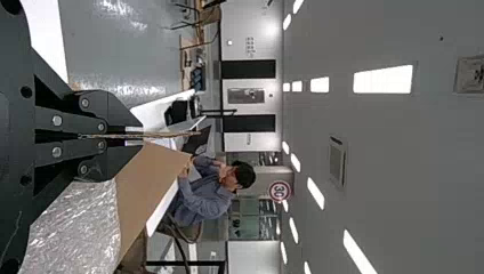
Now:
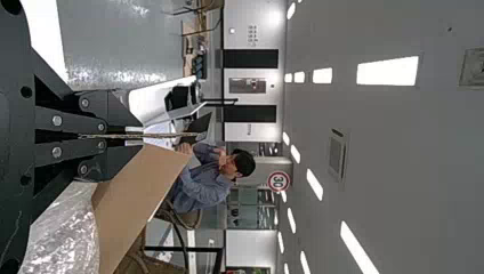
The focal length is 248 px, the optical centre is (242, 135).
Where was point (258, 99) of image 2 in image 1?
[257, 109]
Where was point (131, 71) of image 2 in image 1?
[131, 85]
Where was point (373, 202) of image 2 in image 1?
[375, 210]
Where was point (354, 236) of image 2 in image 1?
[357, 245]
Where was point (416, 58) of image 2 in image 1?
[410, 67]
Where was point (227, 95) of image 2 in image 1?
[226, 106]
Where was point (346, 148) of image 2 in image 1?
[346, 156]
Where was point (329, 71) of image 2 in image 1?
[326, 80]
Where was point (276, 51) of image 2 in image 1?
[274, 62]
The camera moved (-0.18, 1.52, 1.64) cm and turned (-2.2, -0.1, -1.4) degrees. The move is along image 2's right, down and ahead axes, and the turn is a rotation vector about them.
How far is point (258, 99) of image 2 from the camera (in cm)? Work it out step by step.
Match in image 1: (257, 109)
Lens distortion: small
With the camera's turn undone = (257, 109) rotated by (2.2, 0.1, 1.4) degrees = (258, 100)
Parallax in y = 100 - 99 = 1 px, too small to triangulate
Estimated depth ≈ 1020.3 cm
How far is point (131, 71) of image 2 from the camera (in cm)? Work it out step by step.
Match in image 1: (131, 85)
Lens distortion: small
With the camera's turn undone = (131, 85) rotated by (2.2, 0.1, 1.4) degrees = (132, 72)
Parallax in x = 132 - 131 = 1 px, too small to triangulate
Estimated depth ≈ 251.3 cm
